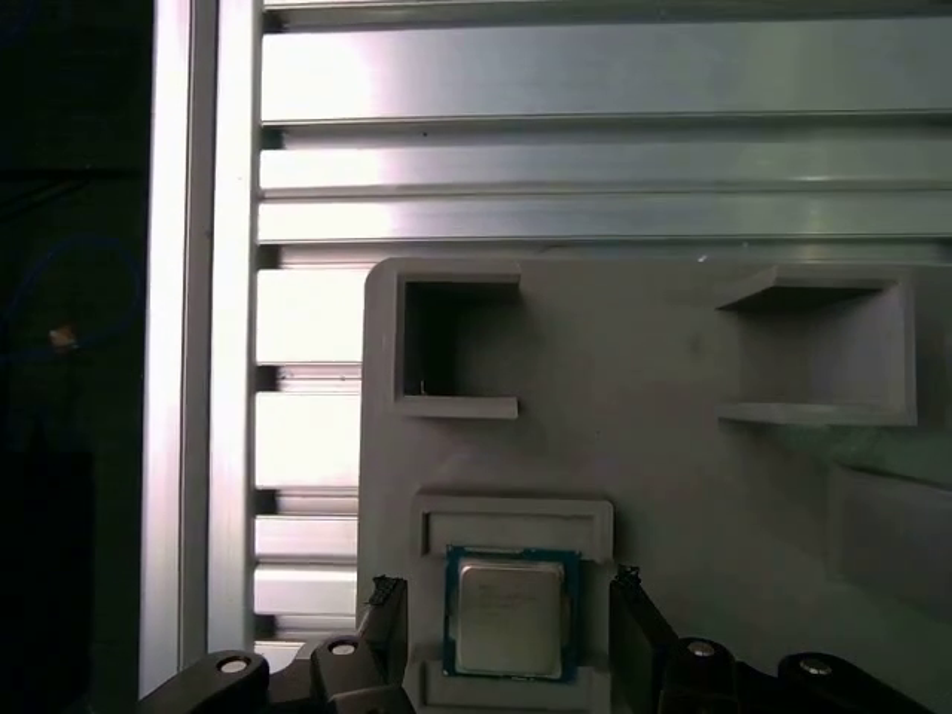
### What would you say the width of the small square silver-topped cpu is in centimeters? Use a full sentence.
The small square silver-topped cpu is roughly 3.0 cm across.

